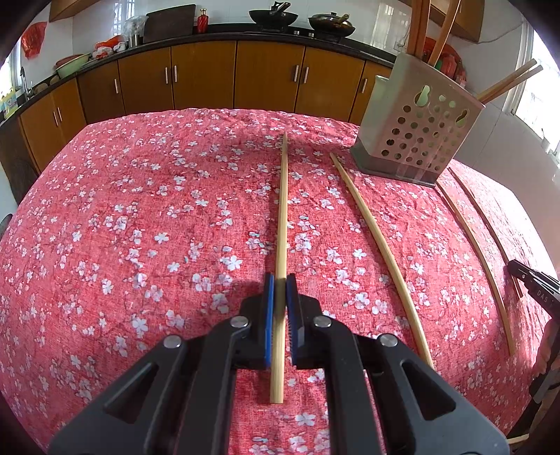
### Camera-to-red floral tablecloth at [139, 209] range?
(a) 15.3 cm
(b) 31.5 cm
(a) 15.3 cm

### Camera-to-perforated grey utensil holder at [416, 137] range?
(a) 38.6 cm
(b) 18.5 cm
(b) 18.5 cm

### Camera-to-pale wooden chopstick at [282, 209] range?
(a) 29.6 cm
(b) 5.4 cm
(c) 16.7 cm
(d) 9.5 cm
(c) 16.7 cm

